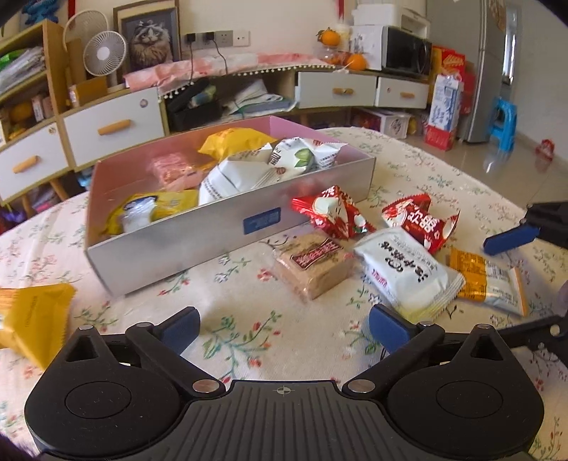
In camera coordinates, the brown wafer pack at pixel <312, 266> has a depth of 16 cm.
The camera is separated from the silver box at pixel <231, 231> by 18 cm.
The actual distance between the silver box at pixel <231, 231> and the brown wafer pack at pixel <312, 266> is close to 7 cm.
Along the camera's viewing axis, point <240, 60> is 83 cm out.
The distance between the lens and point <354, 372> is 12 cm.
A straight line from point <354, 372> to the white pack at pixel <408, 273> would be 7 cm long.
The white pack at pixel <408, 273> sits 15 cm from the camera.
